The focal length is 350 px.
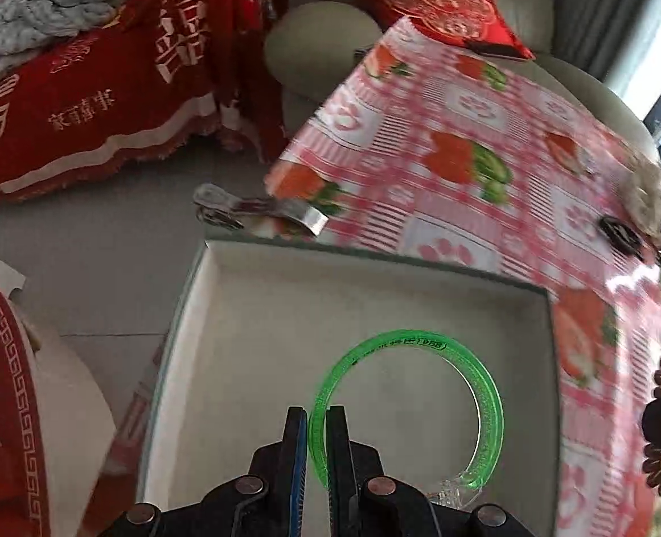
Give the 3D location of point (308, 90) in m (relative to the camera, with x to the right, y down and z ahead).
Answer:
(-0.036, -0.327, 0.580)

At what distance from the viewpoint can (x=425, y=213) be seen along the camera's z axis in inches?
10.13

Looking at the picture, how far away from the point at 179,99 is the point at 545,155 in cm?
78.6

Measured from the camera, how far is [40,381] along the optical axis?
0.359 meters

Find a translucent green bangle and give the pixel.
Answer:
(479,393)

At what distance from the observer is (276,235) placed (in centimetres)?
23.8

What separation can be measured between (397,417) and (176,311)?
129 millimetres

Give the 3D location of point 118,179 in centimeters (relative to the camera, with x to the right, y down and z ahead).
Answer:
(-67.2, -31.5, 96.4)

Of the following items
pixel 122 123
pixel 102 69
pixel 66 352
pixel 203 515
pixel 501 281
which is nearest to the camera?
pixel 203 515

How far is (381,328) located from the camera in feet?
0.650

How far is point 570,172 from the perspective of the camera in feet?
1.053

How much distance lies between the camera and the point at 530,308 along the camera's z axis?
0.199 meters

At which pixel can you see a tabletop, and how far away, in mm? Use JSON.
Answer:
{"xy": [485, 165], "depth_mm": 297}

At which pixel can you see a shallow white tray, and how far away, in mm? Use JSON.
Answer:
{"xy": [257, 325], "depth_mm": 197}

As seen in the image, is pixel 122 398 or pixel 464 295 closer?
pixel 464 295

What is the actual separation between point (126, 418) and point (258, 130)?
0.813m

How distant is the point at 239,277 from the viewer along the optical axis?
21.0 centimetres

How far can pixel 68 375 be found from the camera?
44.7cm

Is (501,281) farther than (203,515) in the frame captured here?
Yes

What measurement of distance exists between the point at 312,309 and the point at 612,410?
0.784 feet
